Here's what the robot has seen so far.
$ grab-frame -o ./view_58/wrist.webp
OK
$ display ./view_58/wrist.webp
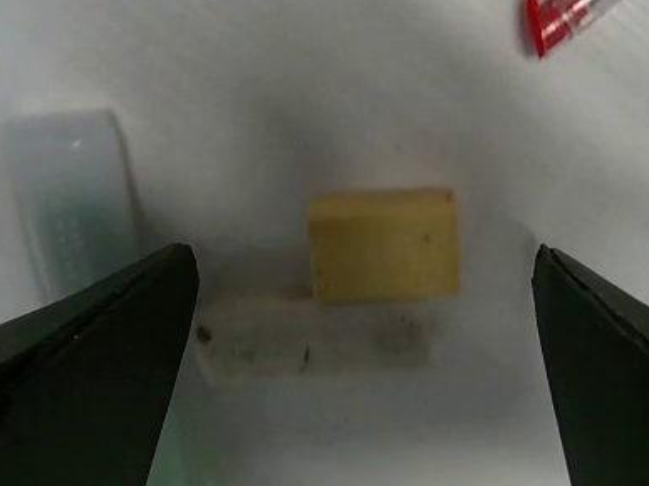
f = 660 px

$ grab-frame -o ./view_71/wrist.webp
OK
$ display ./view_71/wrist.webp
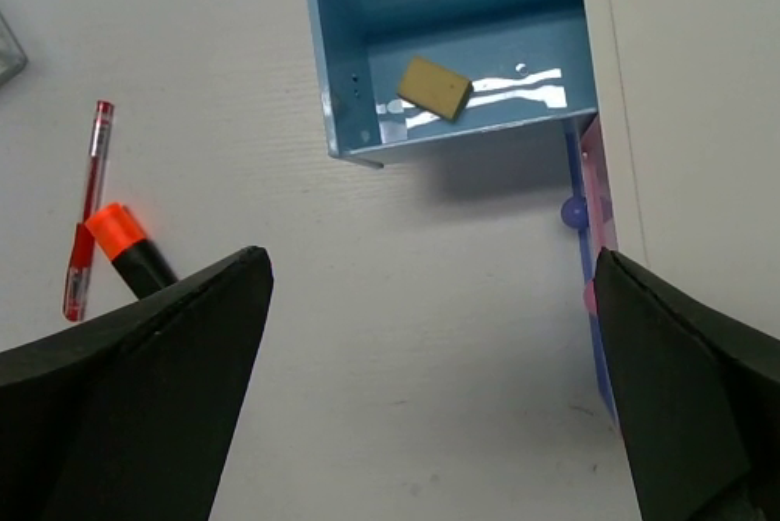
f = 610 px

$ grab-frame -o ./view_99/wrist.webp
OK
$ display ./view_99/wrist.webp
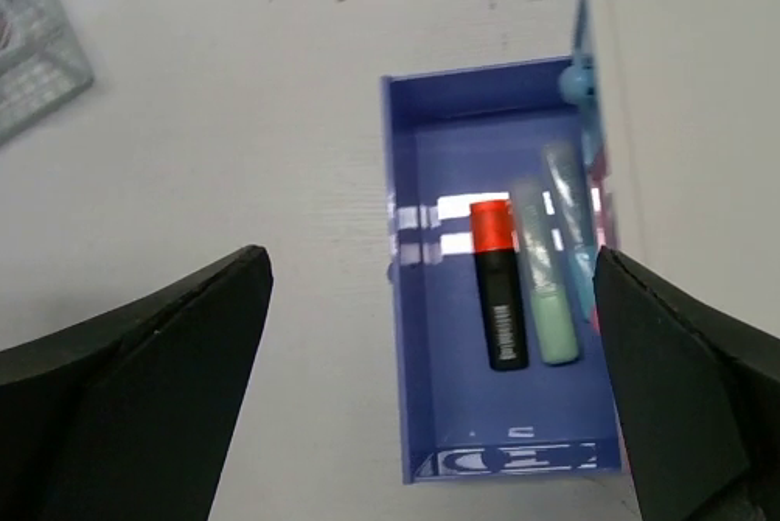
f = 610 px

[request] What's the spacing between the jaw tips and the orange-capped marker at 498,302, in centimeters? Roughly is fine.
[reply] Estimated at 24 cm.
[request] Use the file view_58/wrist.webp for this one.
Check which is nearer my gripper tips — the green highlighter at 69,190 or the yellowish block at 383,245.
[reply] the yellowish block
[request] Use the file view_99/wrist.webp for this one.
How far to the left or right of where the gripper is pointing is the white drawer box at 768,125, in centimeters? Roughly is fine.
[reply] For the white drawer box at 768,125: 13 cm right.
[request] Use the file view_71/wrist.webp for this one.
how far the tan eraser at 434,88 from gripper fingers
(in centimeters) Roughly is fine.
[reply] It measures 17 cm.
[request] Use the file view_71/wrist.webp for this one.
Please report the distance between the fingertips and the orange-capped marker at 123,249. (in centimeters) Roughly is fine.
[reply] About 33 cm.
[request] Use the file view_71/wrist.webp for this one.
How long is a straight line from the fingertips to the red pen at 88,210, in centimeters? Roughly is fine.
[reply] 36 cm away.
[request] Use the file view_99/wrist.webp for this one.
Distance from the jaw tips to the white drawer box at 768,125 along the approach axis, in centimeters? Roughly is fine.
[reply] 9 cm in the pointing direction.
